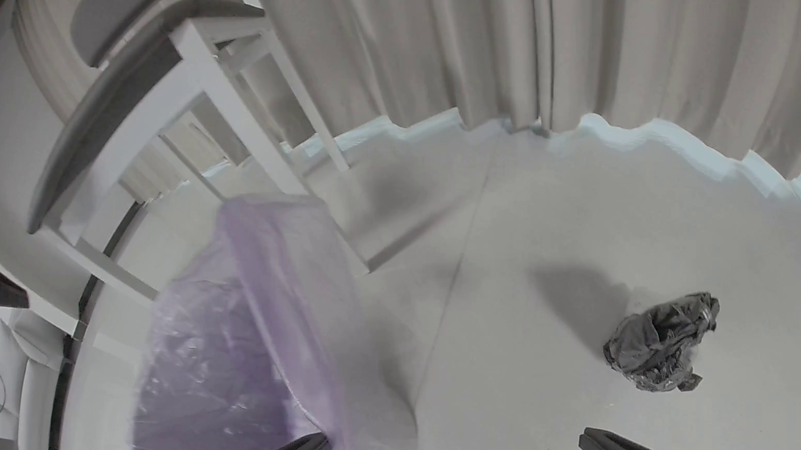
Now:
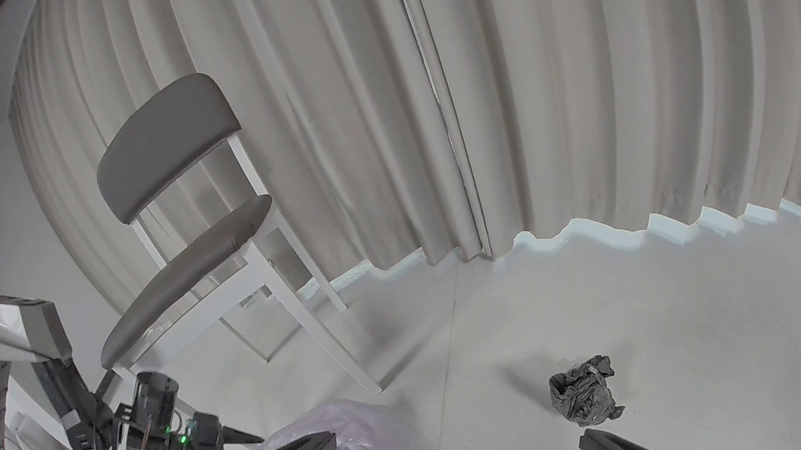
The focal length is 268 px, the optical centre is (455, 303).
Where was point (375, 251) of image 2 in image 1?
[396, 101]
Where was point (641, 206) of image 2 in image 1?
[746, 131]
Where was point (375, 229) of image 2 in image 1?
[399, 71]
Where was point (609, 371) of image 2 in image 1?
[713, 323]
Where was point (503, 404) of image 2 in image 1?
[528, 323]
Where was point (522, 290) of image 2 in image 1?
[580, 182]
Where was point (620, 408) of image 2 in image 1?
[696, 379]
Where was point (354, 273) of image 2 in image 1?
[367, 130]
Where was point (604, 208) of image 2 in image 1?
[701, 116]
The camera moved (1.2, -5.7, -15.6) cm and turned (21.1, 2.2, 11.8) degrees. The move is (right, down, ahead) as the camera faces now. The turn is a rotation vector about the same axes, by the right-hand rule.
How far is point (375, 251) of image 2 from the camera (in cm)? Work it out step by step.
Same point in image 1: (396, 101)
Lens distortion: too large to triangulate
Depth ~ 84.8 cm
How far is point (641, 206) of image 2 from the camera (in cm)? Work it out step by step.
Same point in image 1: (746, 131)
Lens distortion: too large to triangulate
Depth ~ 62.5 cm
